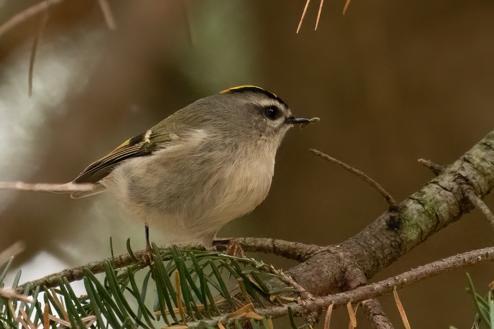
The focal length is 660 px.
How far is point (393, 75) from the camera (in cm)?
25.6
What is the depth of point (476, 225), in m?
0.238
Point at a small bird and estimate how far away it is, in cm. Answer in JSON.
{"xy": [197, 165], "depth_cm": 22.3}
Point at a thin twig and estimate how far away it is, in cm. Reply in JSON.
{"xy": [361, 176], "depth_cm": 18.7}
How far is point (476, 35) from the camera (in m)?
0.247
